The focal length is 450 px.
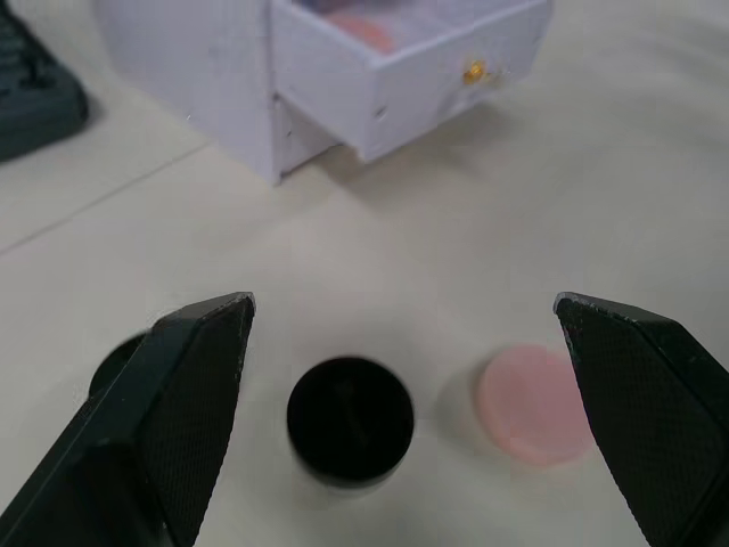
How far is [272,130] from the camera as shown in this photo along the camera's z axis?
0.847ft

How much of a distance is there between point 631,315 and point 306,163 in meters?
0.268

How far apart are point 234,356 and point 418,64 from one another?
0.548 feet

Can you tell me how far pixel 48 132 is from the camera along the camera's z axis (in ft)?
1.000

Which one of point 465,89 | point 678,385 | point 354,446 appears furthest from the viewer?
point 465,89

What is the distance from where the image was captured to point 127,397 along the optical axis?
5.9cm

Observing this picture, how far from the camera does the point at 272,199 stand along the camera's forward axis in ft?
0.968

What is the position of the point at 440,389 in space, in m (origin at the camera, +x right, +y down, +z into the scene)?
(0.037, 0.058, 0.219)

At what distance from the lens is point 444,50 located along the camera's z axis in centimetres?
21.1

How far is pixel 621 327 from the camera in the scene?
7.7 centimetres

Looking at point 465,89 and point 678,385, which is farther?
point 465,89

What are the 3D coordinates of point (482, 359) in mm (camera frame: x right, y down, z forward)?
(61, 46, 231)

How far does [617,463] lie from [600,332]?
0.076 feet

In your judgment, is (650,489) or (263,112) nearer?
(650,489)

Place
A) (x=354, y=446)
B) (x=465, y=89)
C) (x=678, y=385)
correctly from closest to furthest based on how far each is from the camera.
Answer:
(x=678, y=385) < (x=354, y=446) < (x=465, y=89)

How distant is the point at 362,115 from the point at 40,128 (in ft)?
0.788

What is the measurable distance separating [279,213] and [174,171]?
8.6 centimetres

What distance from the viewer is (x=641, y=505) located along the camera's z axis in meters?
0.071

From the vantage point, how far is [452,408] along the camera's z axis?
21.3 centimetres

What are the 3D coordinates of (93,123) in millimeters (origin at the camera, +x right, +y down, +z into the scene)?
(-206, -111, 338)

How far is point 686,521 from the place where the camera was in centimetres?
6.2

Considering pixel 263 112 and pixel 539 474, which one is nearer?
pixel 539 474

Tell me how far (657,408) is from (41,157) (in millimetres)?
379
